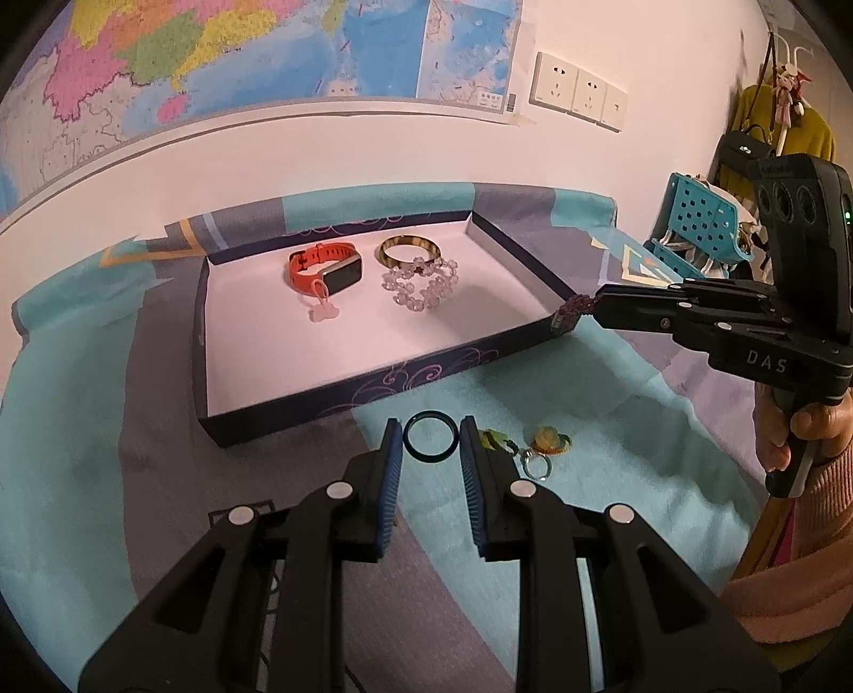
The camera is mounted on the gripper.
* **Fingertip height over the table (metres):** 0.05
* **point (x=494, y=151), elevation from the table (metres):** 0.09
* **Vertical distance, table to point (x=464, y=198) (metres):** 0.02
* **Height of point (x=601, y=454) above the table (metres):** 0.00
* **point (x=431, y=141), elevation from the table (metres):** 0.09
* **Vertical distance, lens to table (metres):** 0.17
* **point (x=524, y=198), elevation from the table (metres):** 0.02
